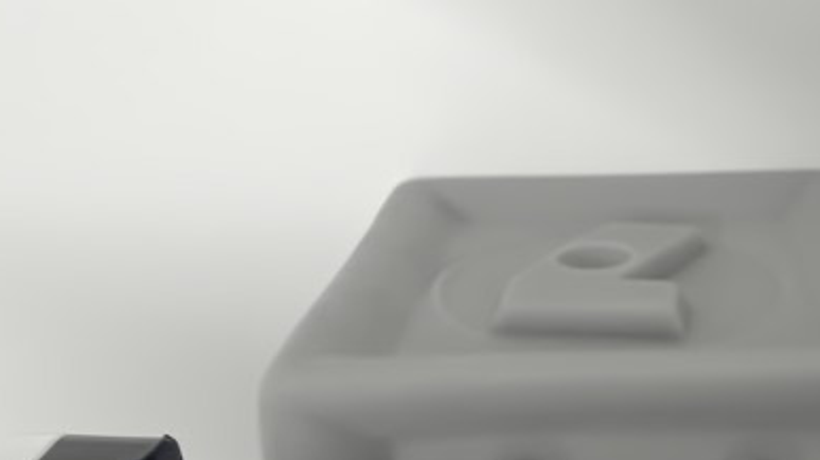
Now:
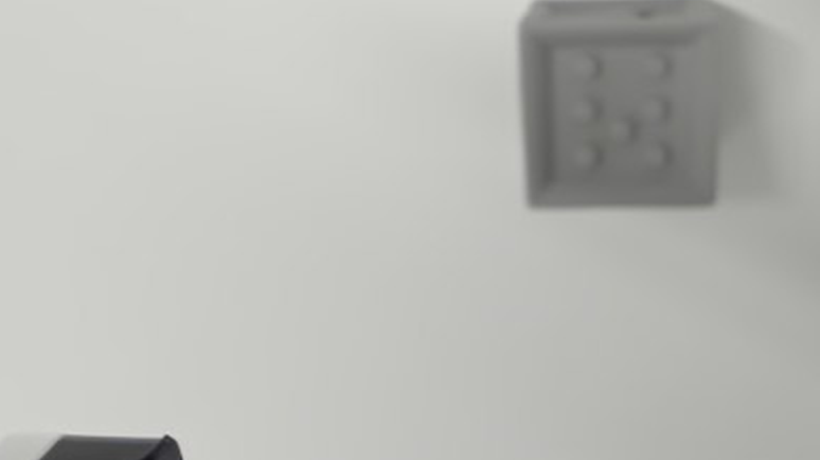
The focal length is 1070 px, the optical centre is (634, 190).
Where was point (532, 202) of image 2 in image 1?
out of view
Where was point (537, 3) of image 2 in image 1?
[406, 187]
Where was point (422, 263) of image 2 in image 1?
out of view
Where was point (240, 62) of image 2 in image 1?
out of view
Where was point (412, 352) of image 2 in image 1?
out of view
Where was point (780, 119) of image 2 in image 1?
out of view
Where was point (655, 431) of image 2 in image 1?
out of view
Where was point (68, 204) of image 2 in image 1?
out of view
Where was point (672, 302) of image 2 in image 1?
out of view
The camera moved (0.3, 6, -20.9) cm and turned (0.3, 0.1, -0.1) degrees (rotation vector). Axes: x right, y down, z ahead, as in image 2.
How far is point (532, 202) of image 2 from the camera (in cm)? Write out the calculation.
Match in image 1: out of view, so can't triangulate
Estimated depth ≈ 30.4 cm
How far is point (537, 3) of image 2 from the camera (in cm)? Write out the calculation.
Match in image 1: (406, 187)
Lens distortion: small
With the camera's turn undone = (406, 187) rotated by (-0.3, -0.1, 0.1) degrees = (404, 192)
Shift in y = 192 - 3 = 189 px
Pixels from centre = 192 - 190 = 2 px
Depth = (focal length · move down - pixels from centre · move ahead) / shift = (1070 · 6 - 2 · (-20.9)) / 189 = (6420 - (-41.8)) / 189 = 6461.8 / 189 = 34.2 cm
